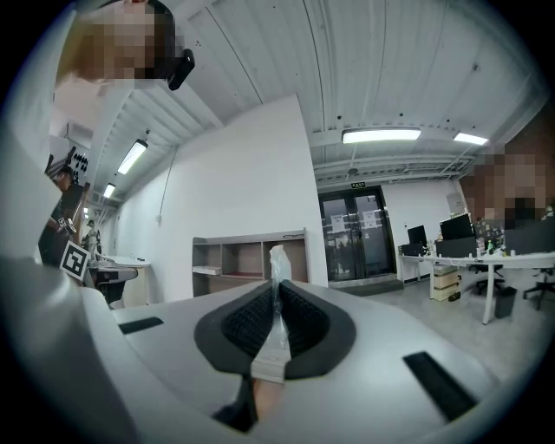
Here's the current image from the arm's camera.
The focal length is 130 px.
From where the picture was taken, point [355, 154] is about 2.0 metres away.
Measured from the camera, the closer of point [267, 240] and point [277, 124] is point [267, 240].
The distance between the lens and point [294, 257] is 0.8 metres.
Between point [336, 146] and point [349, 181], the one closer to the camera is point [336, 146].
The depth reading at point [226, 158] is 1.2 metres.
